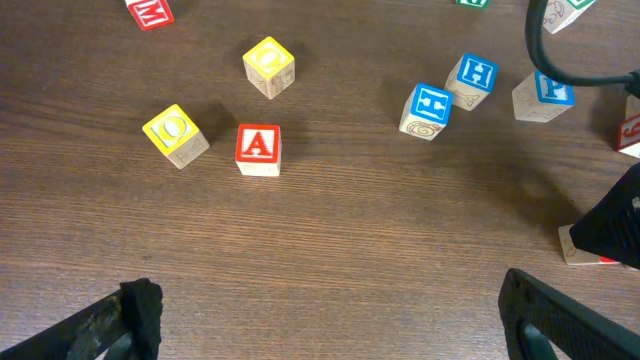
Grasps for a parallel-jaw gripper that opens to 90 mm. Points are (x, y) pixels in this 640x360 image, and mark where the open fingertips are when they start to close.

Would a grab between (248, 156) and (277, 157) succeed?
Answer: No

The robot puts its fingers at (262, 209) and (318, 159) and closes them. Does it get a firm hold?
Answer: No

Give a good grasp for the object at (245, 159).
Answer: [[229, 156], [296, 157]]

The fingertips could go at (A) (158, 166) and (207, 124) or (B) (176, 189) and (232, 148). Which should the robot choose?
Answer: A

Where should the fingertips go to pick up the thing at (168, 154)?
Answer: [[153, 162], [208, 122]]

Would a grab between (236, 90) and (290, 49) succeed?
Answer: Yes

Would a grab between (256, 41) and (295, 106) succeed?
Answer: Yes

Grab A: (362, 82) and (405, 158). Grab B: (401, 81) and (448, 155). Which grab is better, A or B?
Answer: B

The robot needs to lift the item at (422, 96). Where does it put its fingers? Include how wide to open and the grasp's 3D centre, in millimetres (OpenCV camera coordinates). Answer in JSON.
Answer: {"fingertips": [[390, 108], [451, 127]], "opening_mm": 54, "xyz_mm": [85, -53, 276]}

